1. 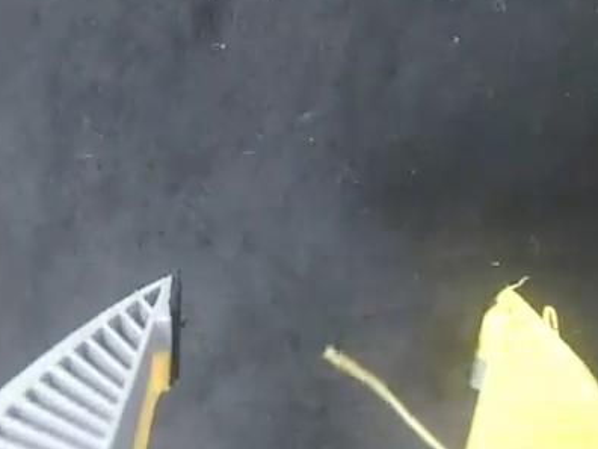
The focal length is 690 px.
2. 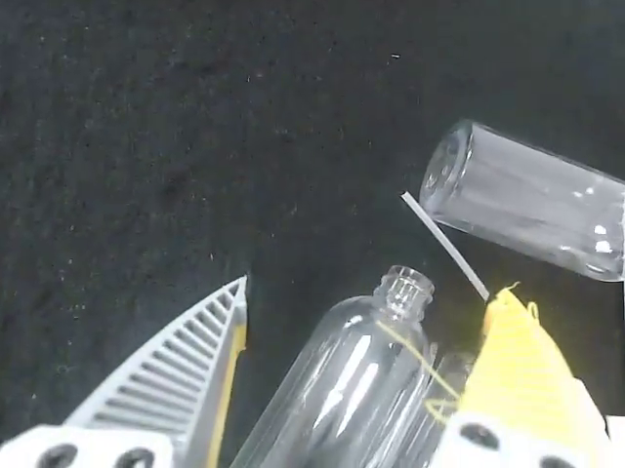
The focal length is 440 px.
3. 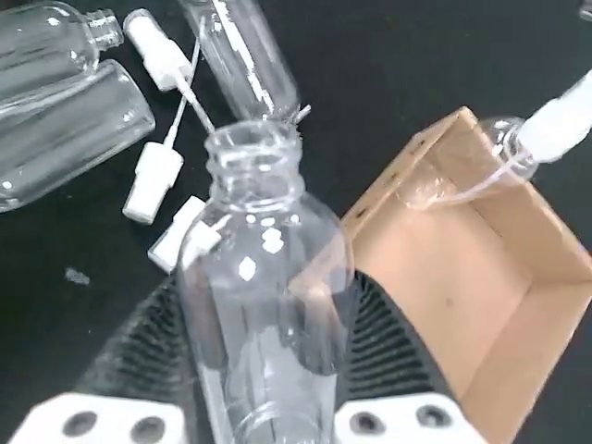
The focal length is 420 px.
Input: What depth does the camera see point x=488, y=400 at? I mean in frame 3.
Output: I'd say 27.7 cm.
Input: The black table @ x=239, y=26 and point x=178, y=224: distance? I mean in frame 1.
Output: My estimate is 5.5 cm.
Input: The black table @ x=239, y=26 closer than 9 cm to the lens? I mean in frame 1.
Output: no
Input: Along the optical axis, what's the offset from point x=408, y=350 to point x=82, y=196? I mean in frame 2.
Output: 2.7 cm more distance.
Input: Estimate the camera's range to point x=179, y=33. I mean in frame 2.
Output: 20.6 cm from the camera.
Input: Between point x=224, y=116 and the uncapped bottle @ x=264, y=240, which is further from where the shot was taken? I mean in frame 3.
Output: Point x=224, y=116.
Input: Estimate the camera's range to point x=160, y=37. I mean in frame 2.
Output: About 20.4 cm from the camera.
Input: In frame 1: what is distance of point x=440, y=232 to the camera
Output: Depth: 17.7 cm.
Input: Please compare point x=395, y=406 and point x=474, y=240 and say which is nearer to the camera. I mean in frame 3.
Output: It looks like point x=395, y=406 is nearer.
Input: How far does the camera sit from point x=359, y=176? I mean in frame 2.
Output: 19.8 cm or so.
